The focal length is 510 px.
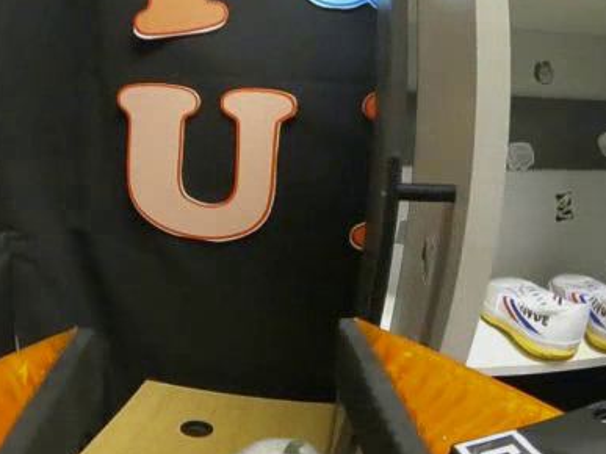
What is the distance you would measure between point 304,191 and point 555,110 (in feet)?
1.464

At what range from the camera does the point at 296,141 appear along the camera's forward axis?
0.851 metres

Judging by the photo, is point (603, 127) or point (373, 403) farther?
point (603, 127)

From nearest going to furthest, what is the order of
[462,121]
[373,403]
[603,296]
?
[373,403] → [462,121] → [603,296]

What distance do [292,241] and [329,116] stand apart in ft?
0.850

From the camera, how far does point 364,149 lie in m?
0.854

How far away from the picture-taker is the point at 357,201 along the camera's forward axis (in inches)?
34.55

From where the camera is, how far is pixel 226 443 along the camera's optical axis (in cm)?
81.6

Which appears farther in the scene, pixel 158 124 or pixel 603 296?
pixel 158 124

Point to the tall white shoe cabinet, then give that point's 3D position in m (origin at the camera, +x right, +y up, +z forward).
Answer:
(594, 3), at (0.374, 0.271, 0.484)

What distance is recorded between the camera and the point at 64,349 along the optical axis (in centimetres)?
13.7

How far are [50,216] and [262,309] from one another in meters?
0.450

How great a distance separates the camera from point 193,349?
98.0cm

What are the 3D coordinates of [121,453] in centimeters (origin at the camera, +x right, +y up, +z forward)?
(-27.6, -46.3, 74.5)

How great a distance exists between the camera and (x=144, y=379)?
1002 millimetres

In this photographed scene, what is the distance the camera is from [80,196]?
0.891 meters

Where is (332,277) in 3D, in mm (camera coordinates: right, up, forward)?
(56, -108, 918)

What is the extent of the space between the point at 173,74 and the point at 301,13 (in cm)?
26.1
